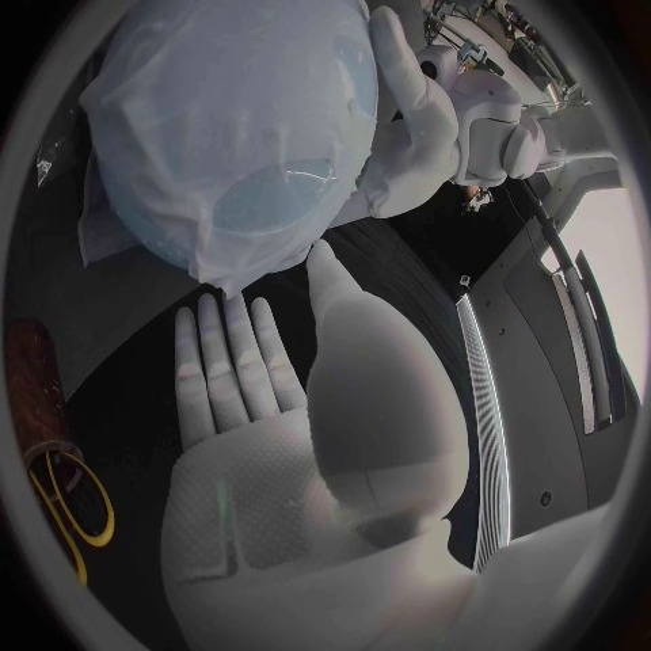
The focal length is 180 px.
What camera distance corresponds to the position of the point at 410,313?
1.25 meters
